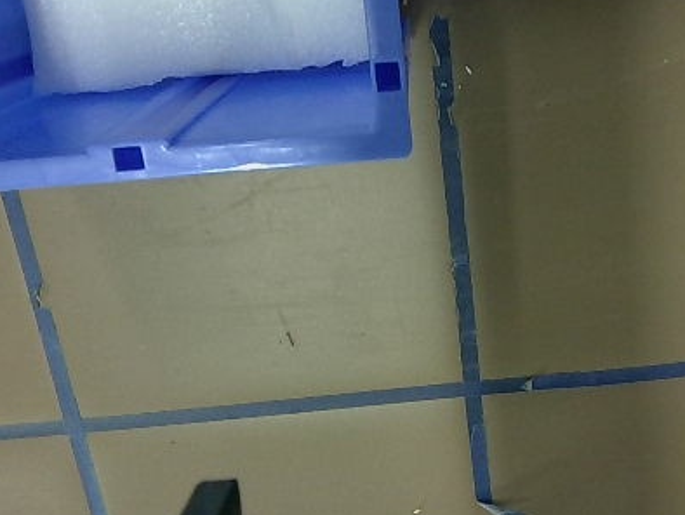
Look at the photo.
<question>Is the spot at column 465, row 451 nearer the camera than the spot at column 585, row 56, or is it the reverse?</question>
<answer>The spot at column 585, row 56 is nearer.</answer>
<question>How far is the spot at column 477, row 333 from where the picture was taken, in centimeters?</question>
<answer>46.3 cm.</answer>
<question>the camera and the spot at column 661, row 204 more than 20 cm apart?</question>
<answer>Yes.</answer>
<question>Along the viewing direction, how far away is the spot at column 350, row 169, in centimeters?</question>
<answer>Close to 43.0 cm.</answer>
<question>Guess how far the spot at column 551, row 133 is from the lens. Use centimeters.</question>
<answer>Looks like 41.1 cm.</answer>
